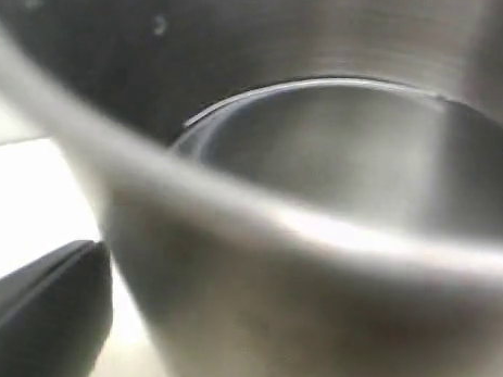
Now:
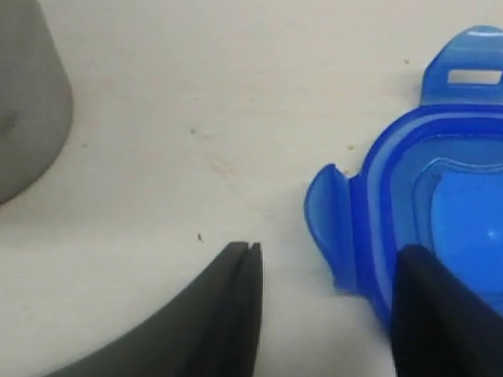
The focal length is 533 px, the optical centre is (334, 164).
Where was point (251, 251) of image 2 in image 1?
on the gripper
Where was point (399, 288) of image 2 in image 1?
on the gripper
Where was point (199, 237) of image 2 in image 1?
out of view
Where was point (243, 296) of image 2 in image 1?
on the gripper
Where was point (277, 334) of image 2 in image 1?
out of view
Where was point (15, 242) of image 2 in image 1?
out of view
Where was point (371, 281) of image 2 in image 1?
out of view
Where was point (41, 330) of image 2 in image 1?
out of view
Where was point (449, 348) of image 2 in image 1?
on the gripper
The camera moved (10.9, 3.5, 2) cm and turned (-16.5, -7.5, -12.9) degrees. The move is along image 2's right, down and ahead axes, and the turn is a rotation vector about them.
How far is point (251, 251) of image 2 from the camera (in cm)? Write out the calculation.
In image 1: it moves with the camera, so can't triangulate
Estimated depth ≈ 10.9 cm
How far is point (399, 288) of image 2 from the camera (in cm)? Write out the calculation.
In image 1: it moves with the camera, so can't triangulate
Estimated depth ≈ 11.3 cm
